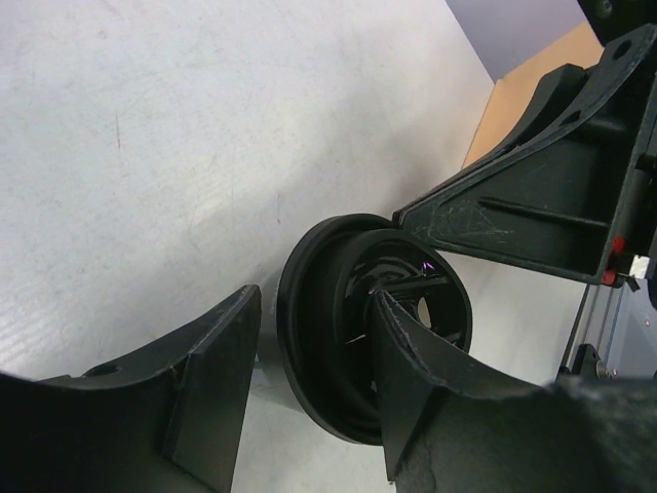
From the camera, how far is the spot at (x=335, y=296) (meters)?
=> 0.128 meters
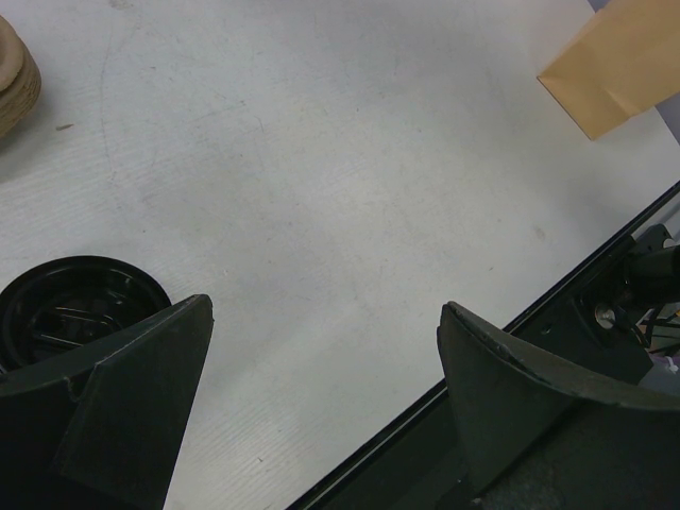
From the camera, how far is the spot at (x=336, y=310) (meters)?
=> 0.369 meters
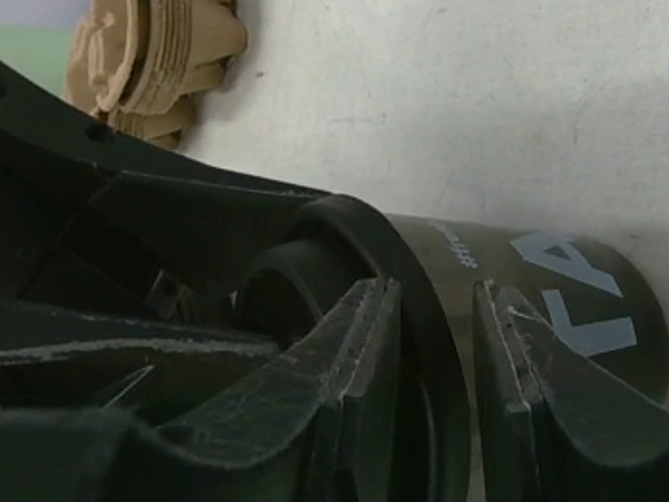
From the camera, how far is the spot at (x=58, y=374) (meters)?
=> 0.189 meters
